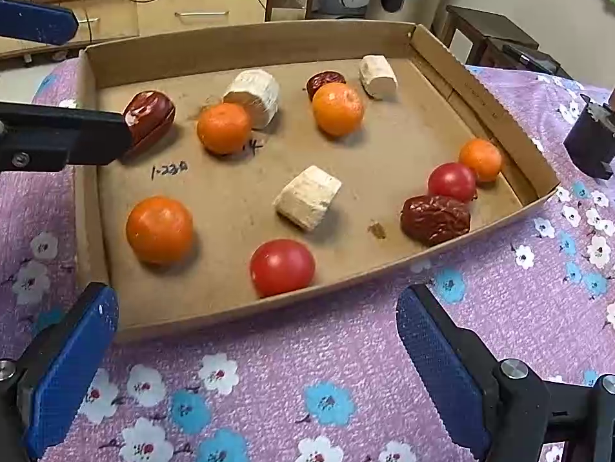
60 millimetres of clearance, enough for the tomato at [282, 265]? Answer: yes
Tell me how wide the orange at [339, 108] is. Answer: approx. 3.4 centimetres
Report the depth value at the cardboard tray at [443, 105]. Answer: approx. 31.2 centimetres
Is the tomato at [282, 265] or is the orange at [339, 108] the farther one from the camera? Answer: the orange
